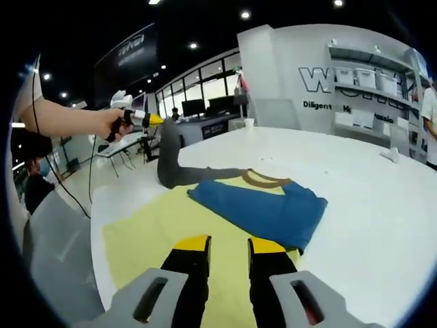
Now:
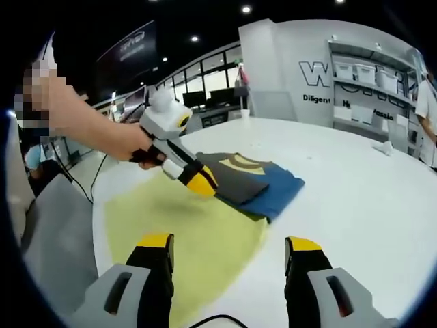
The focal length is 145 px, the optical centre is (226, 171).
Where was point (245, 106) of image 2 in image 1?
[245, 115]
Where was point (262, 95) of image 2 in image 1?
[264, 103]
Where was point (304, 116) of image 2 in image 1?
[306, 123]
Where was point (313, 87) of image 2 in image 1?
[313, 93]
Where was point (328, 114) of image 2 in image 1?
[329, 120]
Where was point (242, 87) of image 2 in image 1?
[241, 94]
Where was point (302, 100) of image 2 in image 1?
[303, 106]
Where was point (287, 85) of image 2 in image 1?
[287, 91]
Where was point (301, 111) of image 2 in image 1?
[303, 118]
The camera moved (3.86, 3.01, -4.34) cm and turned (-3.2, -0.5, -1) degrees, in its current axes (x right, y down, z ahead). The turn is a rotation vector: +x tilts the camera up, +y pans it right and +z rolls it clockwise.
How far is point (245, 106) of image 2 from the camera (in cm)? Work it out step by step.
Same point in image 1: (245, 115)
Lens distortion: too large to triangulate
Depth by eye: about 266.9 cm
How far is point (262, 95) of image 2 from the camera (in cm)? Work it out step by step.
Same point in image 1: (264, 103)
Lens distortion: too large to triangulate
Depth by eye: about 116.2 cm
